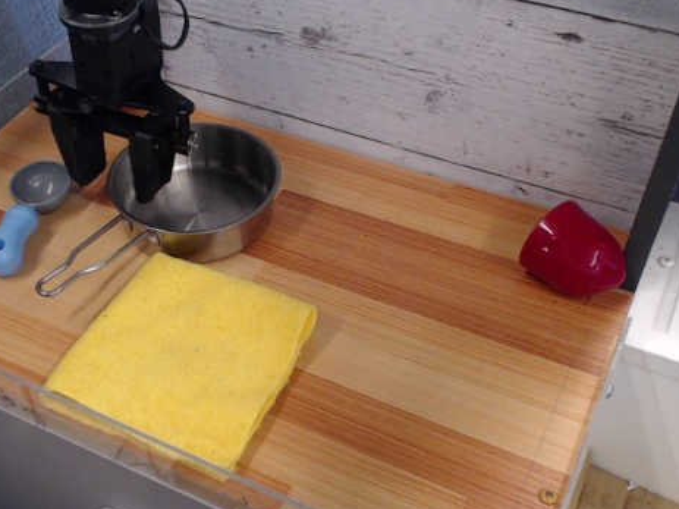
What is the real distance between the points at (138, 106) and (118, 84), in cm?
1.5
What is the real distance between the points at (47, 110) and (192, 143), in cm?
8.5
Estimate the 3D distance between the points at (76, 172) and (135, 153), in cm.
5.3
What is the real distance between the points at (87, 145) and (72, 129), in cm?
2.0
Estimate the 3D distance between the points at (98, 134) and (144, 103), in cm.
7.0
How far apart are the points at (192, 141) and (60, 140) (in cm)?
8.0
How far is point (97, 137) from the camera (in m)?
0.529
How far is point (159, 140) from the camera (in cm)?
48.2
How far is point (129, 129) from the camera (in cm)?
49.1
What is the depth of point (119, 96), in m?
0.471
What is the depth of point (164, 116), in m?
0.480
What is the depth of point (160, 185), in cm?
52.0
